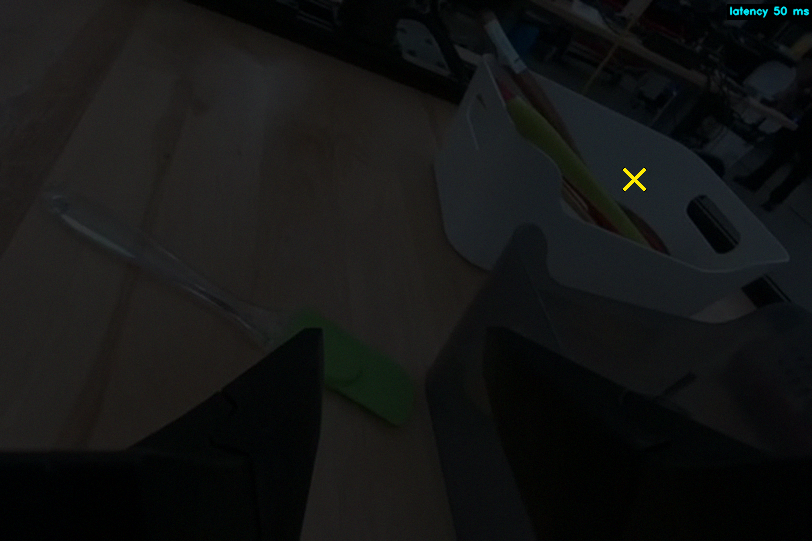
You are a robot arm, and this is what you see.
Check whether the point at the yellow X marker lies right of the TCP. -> yes
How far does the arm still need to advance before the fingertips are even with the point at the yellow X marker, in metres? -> 0.278 meters
